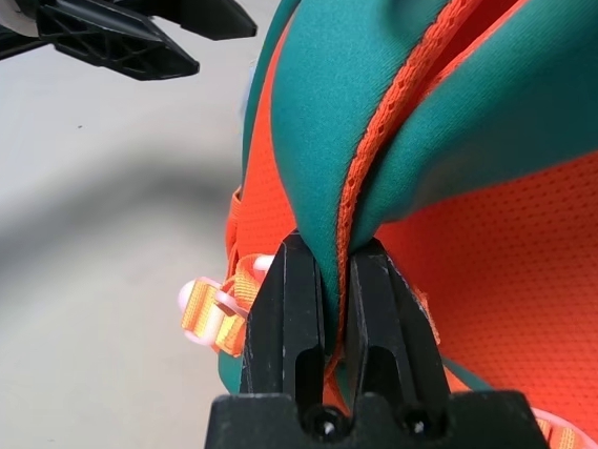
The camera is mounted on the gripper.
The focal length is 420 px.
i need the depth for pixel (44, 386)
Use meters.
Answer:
0.258 m
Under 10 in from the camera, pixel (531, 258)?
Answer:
yes
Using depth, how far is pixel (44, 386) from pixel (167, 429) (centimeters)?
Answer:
8.6 cm
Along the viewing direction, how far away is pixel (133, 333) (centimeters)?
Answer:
28.3 cm
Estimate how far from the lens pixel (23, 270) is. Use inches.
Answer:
12.7 in
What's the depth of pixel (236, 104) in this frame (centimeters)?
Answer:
50.3 cm
